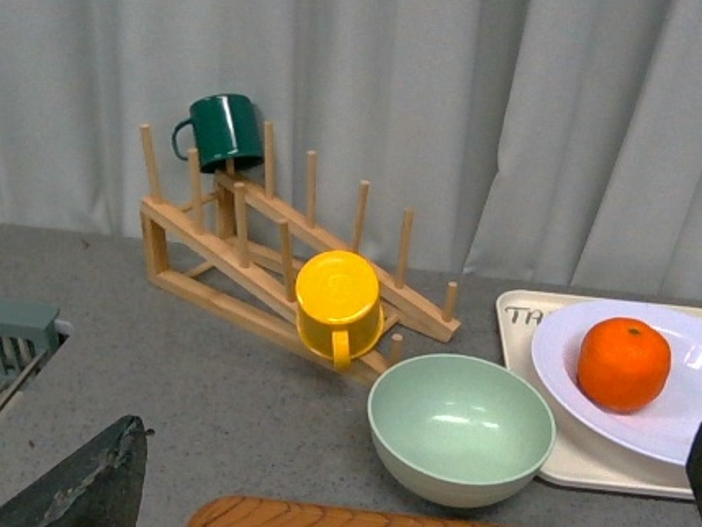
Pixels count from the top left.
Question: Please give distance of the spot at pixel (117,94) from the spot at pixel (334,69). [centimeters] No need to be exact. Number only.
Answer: 25

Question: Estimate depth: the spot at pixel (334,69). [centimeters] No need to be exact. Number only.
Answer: 69

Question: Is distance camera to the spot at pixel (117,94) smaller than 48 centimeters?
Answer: No

